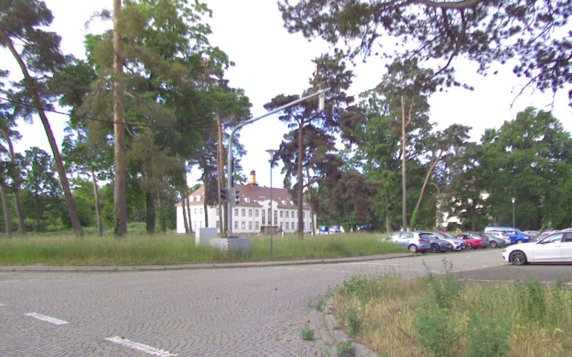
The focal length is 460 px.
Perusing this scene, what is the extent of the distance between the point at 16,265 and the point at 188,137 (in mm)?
16962

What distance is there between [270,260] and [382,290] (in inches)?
546

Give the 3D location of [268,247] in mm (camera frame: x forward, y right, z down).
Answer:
(23206, -851, 3410)

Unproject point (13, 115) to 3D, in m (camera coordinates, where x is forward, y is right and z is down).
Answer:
(30.10, -17.15, -3.82)

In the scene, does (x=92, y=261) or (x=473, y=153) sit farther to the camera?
(x=473, y=153)

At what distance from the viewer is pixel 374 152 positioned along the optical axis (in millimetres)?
78817

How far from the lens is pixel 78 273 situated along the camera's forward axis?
18.7 m

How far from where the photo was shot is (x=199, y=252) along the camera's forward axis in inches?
864

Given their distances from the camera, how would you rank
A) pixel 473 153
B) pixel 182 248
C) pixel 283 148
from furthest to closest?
pixel 473 153 → pixel 283 148 → pixel 182 248

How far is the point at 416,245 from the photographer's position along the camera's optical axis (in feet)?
100

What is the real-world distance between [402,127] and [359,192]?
80.4 ft

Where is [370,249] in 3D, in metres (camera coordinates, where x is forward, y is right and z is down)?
(27.70, 5.14, 4.17)

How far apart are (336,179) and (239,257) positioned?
610 inches

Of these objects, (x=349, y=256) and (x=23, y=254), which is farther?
(x=349, y=256)

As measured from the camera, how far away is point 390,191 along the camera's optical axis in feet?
261

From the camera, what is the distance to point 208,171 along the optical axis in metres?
69.5

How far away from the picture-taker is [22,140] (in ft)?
182

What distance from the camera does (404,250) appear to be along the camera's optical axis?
3015 cm

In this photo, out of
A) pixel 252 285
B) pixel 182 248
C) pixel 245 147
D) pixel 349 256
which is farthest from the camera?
pixel 245 147

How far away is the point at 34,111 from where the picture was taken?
27550 mm

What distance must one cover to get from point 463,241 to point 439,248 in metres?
5.32

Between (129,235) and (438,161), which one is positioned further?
(438,161)

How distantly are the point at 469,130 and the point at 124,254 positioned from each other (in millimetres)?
68067
